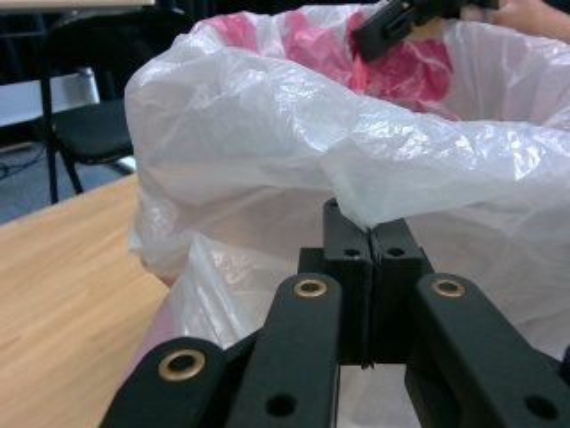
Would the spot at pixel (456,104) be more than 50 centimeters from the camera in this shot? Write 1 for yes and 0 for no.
0

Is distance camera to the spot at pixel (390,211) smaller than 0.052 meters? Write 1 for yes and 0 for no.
0

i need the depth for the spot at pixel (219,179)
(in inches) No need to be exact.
5 inches

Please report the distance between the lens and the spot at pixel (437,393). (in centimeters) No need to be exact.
7 centimeters

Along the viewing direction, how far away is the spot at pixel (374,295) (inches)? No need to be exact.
3 inches

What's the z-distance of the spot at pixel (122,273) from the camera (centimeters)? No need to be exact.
44 centimeters

